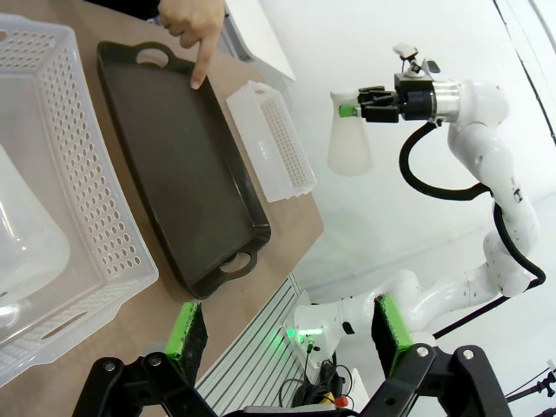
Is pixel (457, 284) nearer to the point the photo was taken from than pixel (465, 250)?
yes
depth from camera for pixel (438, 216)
about 162.8cm
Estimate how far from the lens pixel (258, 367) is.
about 72.4cm
